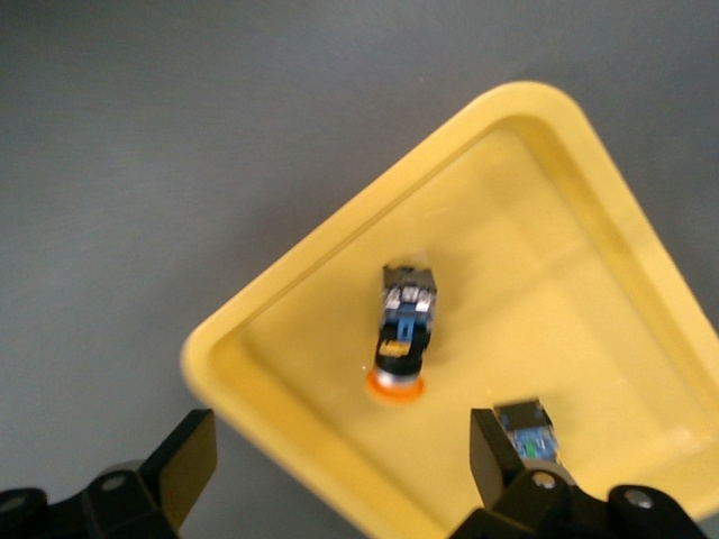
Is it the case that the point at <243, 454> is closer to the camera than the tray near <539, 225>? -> No.
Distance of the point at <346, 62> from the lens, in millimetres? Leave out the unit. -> 225
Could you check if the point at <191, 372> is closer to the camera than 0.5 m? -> Yes.
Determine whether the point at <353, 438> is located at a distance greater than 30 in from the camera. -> No.
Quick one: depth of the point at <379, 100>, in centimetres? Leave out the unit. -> 23.2
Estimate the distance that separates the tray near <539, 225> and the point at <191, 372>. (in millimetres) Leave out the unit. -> 227
